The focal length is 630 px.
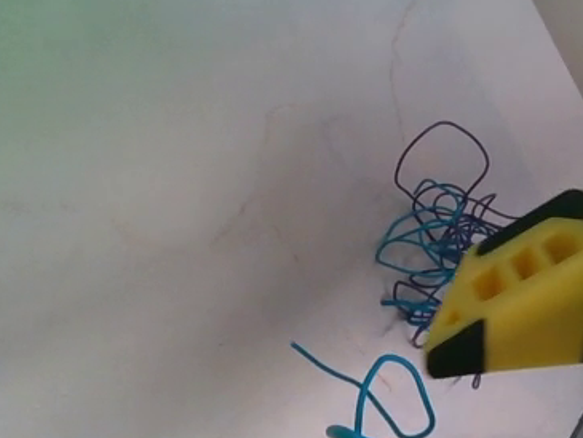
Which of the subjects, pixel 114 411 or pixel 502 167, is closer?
pixel 114 411

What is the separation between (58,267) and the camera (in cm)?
23.7

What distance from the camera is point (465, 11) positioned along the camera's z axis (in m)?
0.508

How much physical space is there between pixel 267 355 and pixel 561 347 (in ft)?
0.425

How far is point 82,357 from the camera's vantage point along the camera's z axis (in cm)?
23.0

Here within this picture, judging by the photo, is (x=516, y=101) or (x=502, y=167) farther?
(x=516, y=101)

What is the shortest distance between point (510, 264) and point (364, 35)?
0.261 meters

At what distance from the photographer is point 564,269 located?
6.77 inches

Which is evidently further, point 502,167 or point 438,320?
point 502,167

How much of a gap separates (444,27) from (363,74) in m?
0.125

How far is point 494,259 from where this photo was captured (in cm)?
18.6

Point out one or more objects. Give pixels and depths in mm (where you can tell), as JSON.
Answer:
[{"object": "table", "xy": [95, 270], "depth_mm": 244}, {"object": "cables", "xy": [438, 230]}]

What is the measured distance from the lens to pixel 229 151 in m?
0.305

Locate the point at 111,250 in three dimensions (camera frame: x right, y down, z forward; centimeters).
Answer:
(-6.9, 1.2, 25.1)

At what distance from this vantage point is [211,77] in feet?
1.033

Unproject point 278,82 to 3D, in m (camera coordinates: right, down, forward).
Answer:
(-0.006, -0.073, 0.343)

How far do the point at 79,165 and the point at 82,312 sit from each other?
5.9 cm

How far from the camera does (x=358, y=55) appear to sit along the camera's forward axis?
396mm
